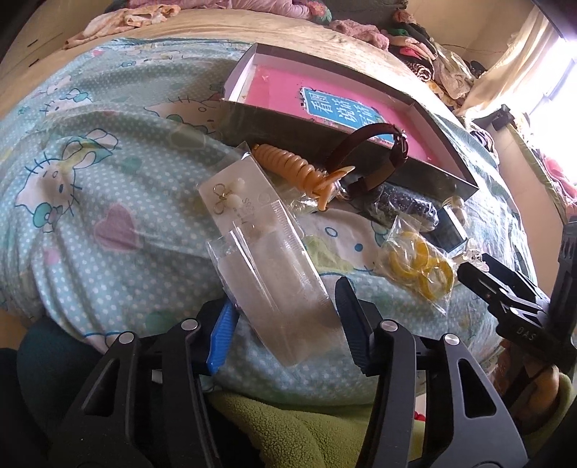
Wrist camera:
Along the viewing direction, how far away is the earring card, in millimetres? Digits only. (Use "not visible" if it's out of view.) 126
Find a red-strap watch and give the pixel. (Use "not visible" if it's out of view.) not visible
From the camera, how far is the spot at pixel [255, 114], in millimetres? Digits only. 139
